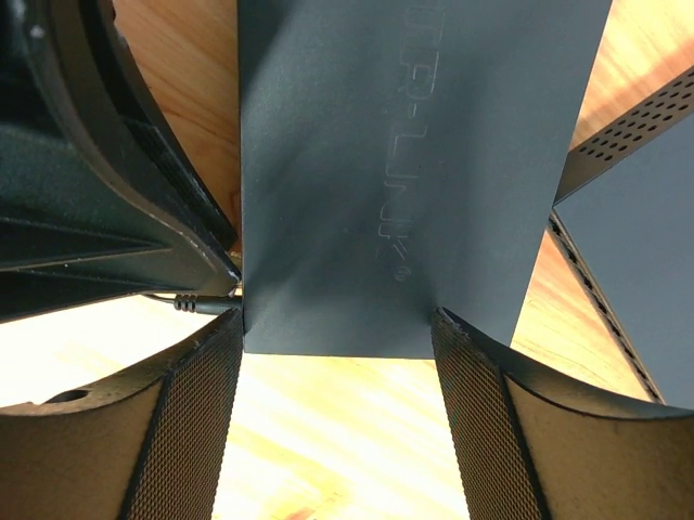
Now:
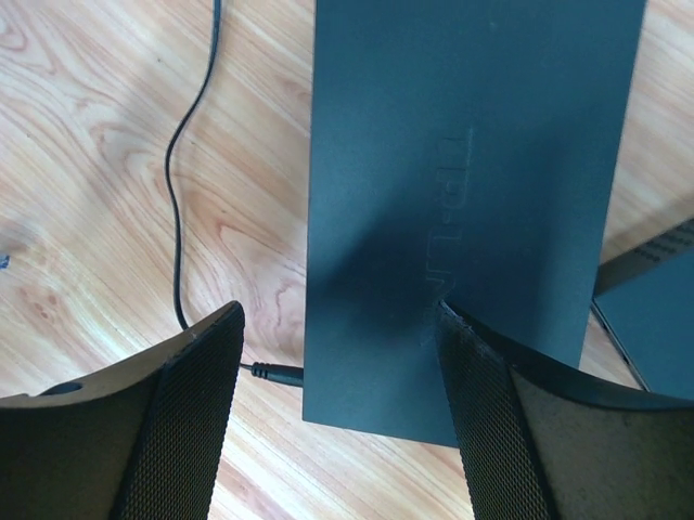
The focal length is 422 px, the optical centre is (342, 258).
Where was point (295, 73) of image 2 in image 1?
out of view
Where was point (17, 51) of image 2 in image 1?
out of view
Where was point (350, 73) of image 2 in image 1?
out of view
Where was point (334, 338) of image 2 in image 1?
[321, 243]
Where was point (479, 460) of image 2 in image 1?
on the gripper
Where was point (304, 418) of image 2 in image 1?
[283, 336]
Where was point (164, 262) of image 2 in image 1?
hidden
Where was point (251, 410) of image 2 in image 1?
hidden
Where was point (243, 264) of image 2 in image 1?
hidden
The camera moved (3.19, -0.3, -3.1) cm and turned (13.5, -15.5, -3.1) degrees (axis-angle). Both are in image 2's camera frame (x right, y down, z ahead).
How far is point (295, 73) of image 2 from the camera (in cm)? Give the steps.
Same point in image 1: out of view, so can't triangulate
Estimated depth ≈ 16.9 cm
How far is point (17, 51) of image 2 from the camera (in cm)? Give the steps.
Same point in image 1: out of view, so can't triangulate
Estimated depth ≈ 19.5 cm
